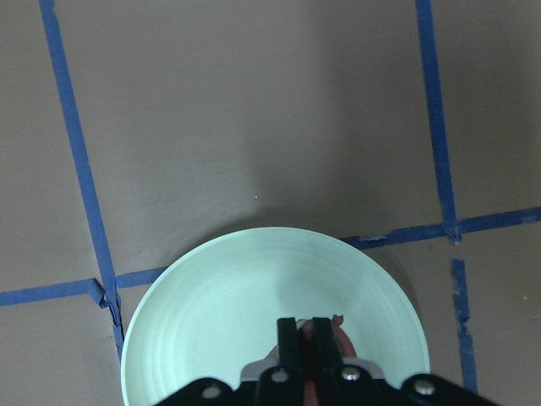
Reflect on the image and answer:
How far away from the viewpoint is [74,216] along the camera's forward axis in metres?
0.271

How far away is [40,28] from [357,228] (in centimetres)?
25.0

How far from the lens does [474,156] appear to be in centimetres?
26.2

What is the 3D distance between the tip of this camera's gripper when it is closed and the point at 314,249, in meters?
0.106

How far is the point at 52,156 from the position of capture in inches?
10.49

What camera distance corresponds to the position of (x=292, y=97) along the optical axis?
0.260 m

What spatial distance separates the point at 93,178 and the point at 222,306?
125 millimetres

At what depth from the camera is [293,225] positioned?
0.883 feet

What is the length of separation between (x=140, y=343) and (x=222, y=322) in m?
0.055

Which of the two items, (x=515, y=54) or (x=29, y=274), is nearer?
(x=515, y=54)

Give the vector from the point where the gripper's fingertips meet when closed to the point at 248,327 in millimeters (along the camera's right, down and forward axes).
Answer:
(-29, 28, 112)

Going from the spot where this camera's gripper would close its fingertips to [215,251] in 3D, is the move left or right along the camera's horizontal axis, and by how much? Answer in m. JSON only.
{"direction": "left", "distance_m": 0.049}

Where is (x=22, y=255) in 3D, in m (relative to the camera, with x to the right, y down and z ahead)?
(-0.176, 0.036, 0.274)

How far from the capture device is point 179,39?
25.7 centimetres

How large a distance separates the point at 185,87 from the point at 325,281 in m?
0.160

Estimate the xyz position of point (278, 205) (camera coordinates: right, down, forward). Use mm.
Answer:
(4, 1, 268)

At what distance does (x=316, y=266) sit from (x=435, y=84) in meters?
0.144

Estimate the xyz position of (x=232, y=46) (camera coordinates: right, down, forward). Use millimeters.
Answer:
(-26, -104, 257)

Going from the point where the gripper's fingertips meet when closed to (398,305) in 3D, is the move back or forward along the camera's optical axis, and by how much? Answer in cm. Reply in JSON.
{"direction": "forward", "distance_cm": 10.0}

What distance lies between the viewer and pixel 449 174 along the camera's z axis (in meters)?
0.264

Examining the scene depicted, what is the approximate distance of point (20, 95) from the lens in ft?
0.861

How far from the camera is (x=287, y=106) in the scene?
0.261 metres

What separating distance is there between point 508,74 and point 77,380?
366mm
